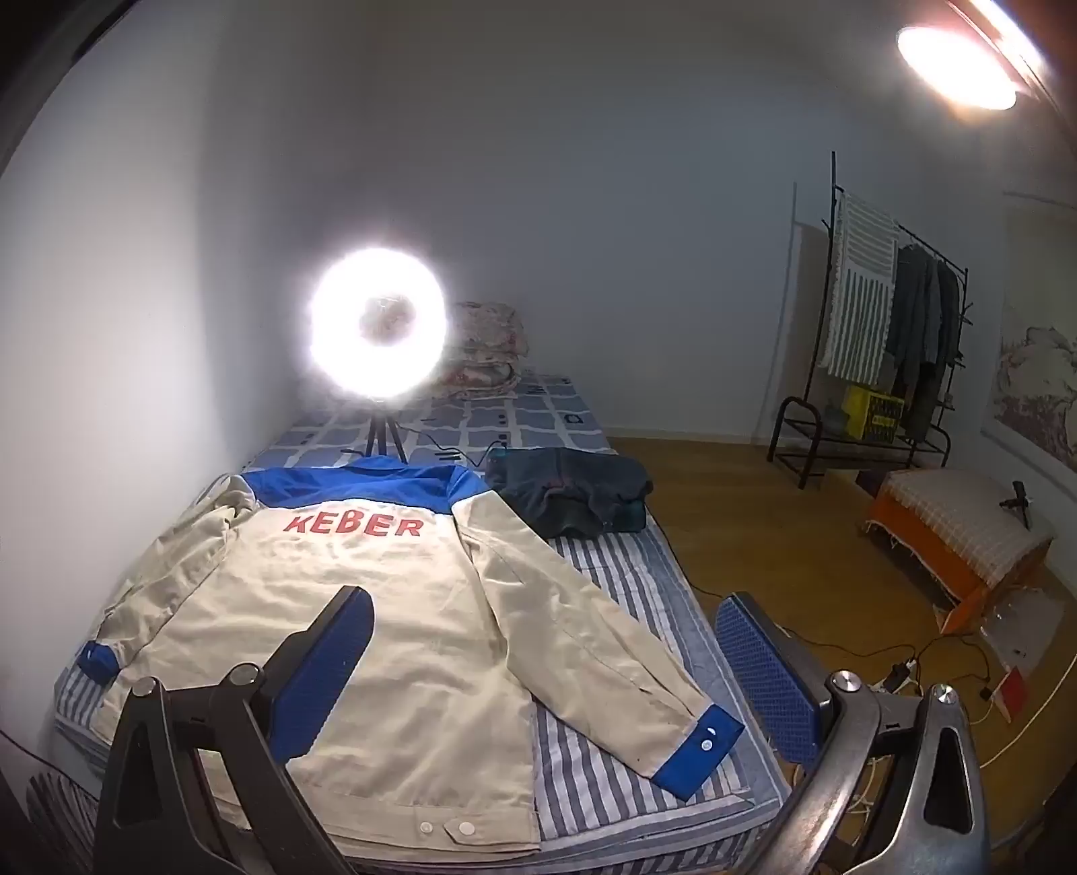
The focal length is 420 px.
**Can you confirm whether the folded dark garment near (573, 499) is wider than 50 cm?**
no

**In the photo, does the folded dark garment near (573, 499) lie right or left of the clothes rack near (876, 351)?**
left

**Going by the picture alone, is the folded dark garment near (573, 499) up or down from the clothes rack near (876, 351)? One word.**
down

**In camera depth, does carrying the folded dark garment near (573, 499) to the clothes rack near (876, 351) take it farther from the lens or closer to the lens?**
farther

